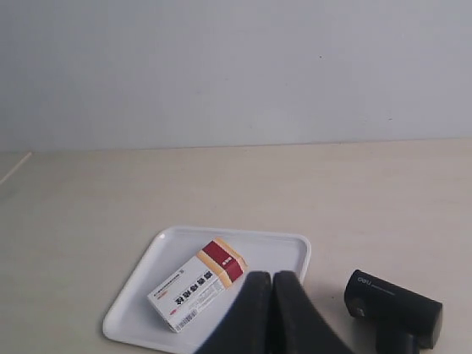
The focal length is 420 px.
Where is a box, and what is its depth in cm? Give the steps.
Location: (190, 289)
Edges: (160, 315), (235, 252)
Size in pixels = √((235 − 160)² + (315 − 252)²) = 98 px
True size ≈ 12.3 cm
Distance from the camera = focal length × true size ÷ size in pixels = 420 × 12.3 ÷ 98 = 52.7 cm
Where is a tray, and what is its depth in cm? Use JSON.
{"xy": [132, 323], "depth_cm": 57.5}
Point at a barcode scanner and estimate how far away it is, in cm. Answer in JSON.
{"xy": [407, 317], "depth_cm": 41.3}
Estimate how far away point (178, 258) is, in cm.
64.3
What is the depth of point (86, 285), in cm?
64.9
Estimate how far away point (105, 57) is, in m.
0.750
